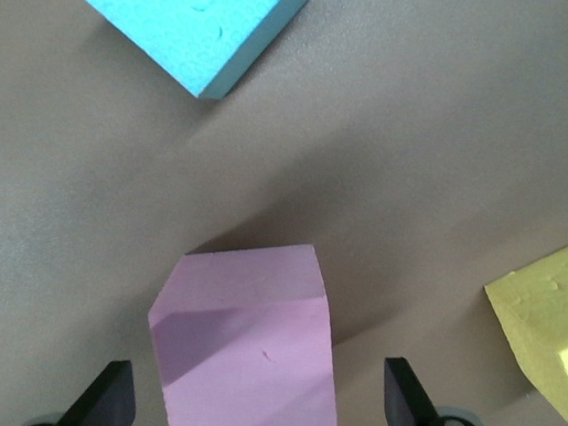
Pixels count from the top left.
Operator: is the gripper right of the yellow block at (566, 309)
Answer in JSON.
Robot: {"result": false}
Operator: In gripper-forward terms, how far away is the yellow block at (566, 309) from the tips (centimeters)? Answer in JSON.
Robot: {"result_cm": 1.2}
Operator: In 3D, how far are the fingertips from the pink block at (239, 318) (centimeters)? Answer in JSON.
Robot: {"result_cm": 2.8}
